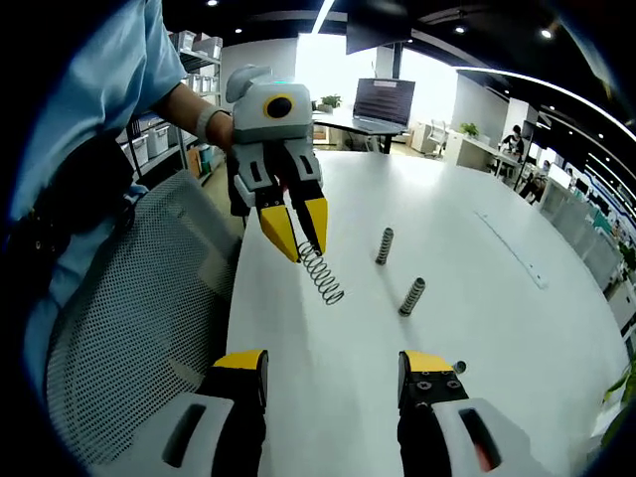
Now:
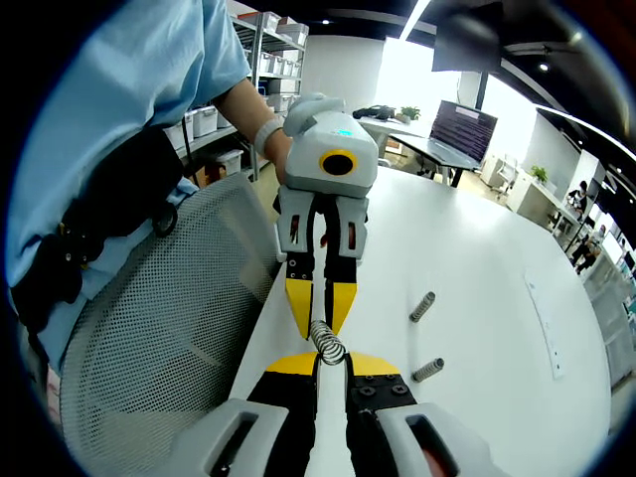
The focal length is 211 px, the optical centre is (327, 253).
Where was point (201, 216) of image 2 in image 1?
[156, 213]
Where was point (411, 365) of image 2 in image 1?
[394, 301]
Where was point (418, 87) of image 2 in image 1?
[336, 74]
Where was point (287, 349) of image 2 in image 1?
[270, 321]
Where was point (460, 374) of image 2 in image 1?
[447, 299]
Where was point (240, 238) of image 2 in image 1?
[196, 231]
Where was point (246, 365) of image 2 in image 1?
[234, 350]
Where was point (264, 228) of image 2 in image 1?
[218, 220]
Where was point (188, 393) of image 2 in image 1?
hidden
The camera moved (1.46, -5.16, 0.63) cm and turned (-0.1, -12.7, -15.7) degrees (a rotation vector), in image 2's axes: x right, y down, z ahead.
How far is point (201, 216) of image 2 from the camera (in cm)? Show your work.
Match in image 1: (156, 213)
Lens distortion: too large to triangulate
Estimated depth ≈ 22.8 cm
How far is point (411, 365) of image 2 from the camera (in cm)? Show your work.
Match in image 1: (394, 301)
Lens distortion: too large to triangulate
Estimated depth ≈ 23.0 cm
